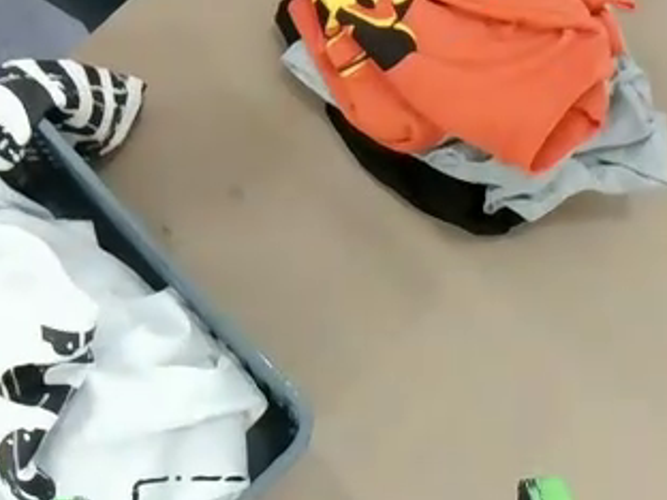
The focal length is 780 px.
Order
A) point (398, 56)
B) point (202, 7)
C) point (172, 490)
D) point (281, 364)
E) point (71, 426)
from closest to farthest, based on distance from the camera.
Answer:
point (71, 426), point (172, 490), point (398, 56), point (281, 364), point (202, 7)

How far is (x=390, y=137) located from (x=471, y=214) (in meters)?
0.085

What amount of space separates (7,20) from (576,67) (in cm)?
152.3

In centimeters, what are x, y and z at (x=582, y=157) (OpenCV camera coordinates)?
(16.9, -6.3, 50.4)

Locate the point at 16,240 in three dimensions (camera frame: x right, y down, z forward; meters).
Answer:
(-0.179, -0.006, 0.412)

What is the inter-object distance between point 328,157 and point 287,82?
2.79 inches

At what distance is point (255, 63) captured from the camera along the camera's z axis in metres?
0.597

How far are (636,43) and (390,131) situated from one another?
0.260 metres

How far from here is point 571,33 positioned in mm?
452

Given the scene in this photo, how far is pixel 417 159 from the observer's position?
21.63 inches

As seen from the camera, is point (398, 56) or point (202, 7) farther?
point (202, 7)

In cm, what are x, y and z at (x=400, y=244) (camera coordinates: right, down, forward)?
(4.9, -0.4, 55.9)

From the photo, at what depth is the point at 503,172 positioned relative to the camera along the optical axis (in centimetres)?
48.7

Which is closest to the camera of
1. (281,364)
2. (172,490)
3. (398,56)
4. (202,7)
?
(172,490)

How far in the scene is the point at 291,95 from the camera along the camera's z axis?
0.590 m

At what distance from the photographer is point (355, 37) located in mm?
502

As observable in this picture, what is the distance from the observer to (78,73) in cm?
48.9

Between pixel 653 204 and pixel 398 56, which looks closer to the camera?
pixel 398 56

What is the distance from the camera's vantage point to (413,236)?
56.1 centimetres

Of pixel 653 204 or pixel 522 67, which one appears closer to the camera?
pixel 522 67

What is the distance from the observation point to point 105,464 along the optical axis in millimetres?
402

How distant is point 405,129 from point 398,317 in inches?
5.29

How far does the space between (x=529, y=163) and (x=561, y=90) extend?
48 mm
